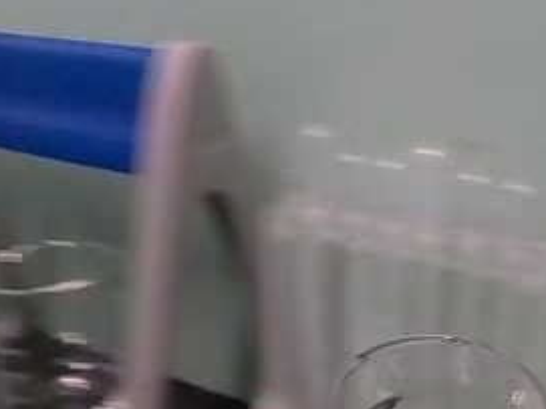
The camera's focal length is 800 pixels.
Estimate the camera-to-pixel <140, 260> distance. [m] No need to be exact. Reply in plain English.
0.43m or so.
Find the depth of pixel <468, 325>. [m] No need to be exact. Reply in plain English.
0.45m or so.
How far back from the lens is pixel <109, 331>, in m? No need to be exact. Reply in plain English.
Maybe 0.56m.
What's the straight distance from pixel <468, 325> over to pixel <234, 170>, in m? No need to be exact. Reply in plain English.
About 0.16m.
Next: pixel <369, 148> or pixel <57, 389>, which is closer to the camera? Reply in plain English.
Pixel <369, 148> is closest.
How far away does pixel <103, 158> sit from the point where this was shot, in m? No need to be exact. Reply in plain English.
It's roughly 0.45m from the lens.
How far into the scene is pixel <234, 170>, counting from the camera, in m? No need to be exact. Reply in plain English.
The depth is 0.45m.
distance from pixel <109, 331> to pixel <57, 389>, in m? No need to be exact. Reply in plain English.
Estimated: 0.05m.
